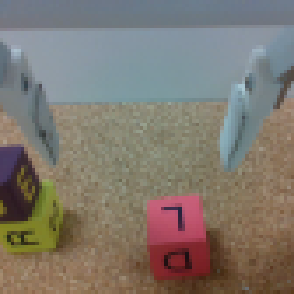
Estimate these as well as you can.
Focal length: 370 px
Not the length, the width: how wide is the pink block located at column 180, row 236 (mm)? 31 millimeters
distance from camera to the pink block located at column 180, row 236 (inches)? 8.1 inches
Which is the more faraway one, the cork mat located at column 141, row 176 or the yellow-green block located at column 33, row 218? the cork mat
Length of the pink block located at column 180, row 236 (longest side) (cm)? 4.5 centimeters
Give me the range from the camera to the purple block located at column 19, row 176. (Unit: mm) 220 millimeters
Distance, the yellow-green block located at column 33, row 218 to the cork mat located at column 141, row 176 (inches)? 3.7 inches
